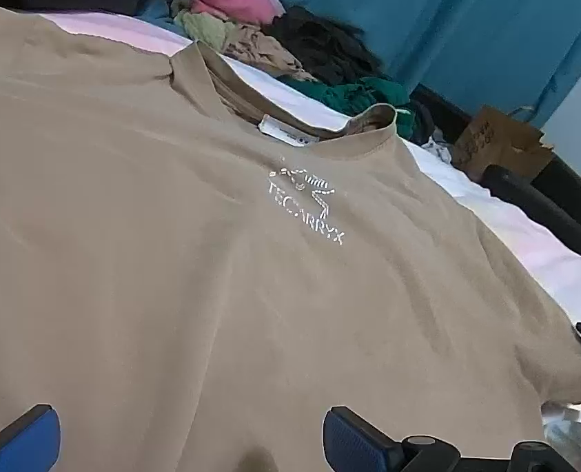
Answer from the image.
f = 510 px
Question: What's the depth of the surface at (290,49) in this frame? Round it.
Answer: 1.3 metres.

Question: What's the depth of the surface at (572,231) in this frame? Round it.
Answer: 1.4 metres.

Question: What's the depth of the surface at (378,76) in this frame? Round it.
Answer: 1.4 metres.

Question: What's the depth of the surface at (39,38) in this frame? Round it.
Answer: 0.3 metres.

